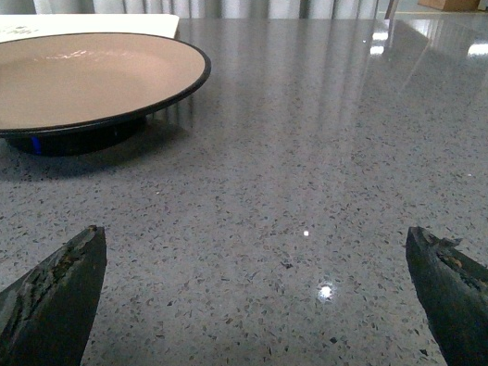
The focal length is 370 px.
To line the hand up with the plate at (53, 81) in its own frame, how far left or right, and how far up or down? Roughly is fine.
left by 16cm; down by 4cm

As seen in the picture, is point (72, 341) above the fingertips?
no

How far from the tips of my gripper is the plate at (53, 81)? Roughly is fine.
about 30cm

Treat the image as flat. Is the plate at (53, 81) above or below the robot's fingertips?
above

